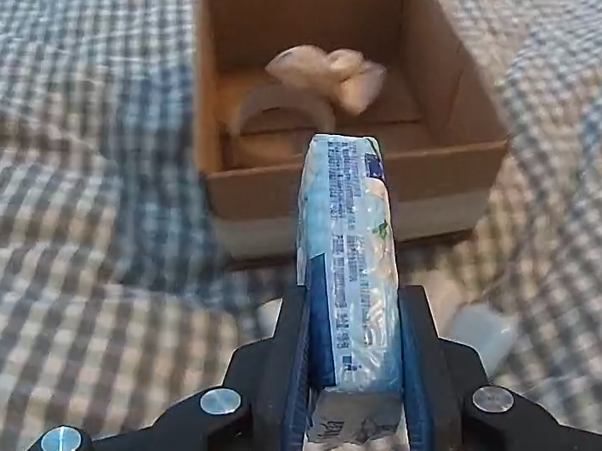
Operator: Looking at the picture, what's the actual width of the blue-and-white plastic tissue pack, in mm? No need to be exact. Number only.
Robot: 20
